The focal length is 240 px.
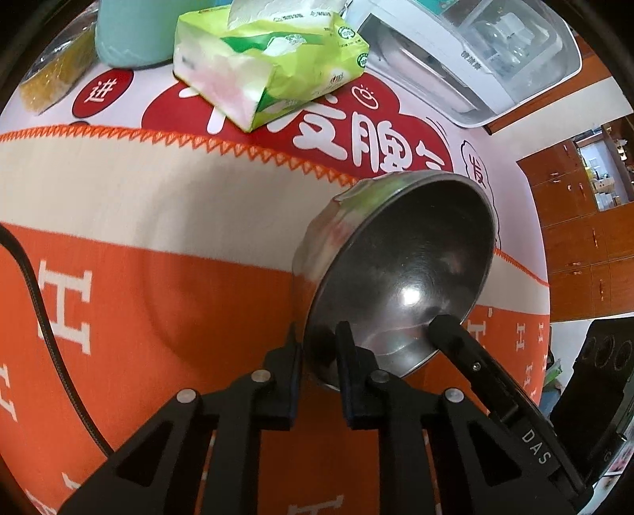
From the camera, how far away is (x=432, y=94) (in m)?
0.239

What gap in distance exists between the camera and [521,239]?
33.1 centimetres

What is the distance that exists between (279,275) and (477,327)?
0.218 meters

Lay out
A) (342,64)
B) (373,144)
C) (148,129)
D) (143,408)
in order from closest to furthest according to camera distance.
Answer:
1. (143,408)
2. (148,129)
3. (342,64)
4. (373,144)

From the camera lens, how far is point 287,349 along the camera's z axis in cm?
9.3

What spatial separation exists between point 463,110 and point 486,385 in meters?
0.357

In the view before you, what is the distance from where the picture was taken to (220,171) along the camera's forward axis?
0.131 metres

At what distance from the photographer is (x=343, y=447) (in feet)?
0.444

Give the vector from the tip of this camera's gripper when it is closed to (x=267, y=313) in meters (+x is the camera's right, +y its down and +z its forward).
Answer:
(-0.026, -0.010, 0.000)

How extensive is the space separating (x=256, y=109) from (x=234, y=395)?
14.7cm

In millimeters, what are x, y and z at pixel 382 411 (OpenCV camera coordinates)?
(21, 45, 65)

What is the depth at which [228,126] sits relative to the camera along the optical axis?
0.138m

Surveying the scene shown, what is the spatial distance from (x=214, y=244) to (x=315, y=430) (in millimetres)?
127

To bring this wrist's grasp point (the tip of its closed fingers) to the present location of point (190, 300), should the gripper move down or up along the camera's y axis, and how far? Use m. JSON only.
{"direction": "up", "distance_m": 0.018}

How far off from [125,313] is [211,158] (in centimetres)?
10.3

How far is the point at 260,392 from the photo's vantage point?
0.233ft

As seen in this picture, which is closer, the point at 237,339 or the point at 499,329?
the point at 237,339

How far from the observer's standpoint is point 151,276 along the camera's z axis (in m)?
0.107

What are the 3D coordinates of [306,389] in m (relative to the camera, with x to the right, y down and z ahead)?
(-0.005, 0.072, 0.132)

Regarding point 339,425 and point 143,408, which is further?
point 339,425

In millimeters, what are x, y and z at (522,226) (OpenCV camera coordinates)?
(407, -84, 347)

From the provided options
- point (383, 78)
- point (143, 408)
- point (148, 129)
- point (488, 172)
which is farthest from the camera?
point (488, 172)

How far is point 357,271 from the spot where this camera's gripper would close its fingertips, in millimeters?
40

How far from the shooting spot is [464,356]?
109 mm

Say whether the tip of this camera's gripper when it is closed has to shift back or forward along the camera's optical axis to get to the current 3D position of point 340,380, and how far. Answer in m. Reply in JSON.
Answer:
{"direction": "back", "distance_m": 0.049}

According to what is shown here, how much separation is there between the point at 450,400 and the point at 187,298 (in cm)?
12.5

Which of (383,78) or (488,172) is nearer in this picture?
(383,78)
